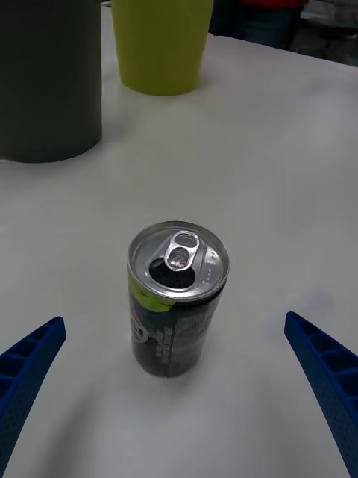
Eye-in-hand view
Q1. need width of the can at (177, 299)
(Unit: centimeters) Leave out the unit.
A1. 4.8

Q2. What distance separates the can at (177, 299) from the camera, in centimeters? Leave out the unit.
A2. 13.5

